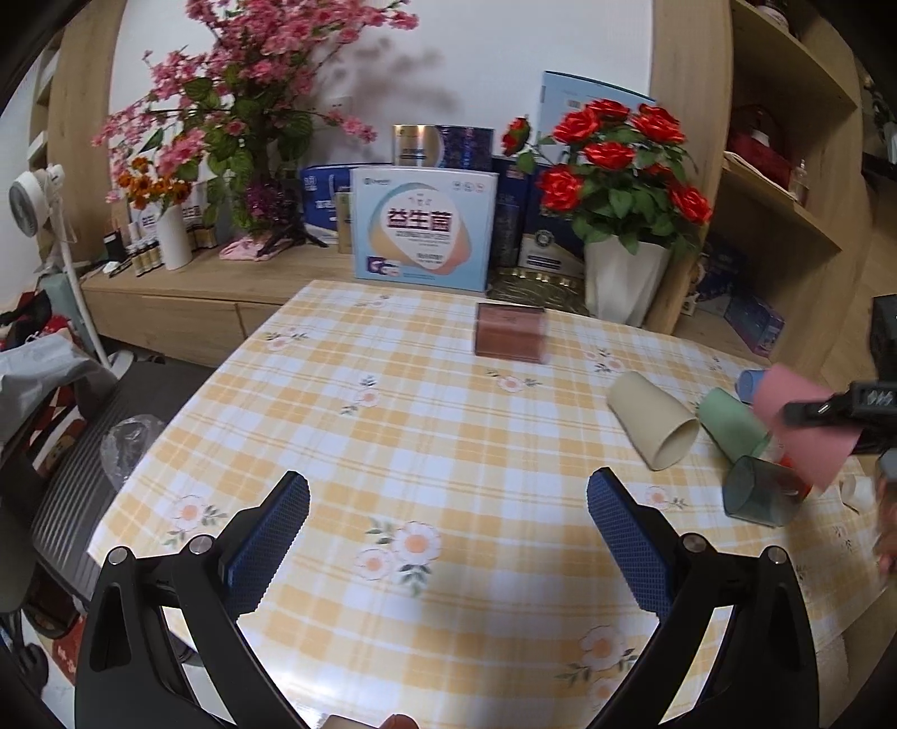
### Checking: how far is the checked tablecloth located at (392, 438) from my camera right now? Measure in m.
I'd say 0.334 m.

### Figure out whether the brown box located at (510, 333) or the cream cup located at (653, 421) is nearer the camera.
The cream cup, it seems.

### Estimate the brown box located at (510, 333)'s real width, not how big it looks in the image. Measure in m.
Probably around 0.089 m.

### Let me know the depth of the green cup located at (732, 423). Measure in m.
Depth: 0.308 m.

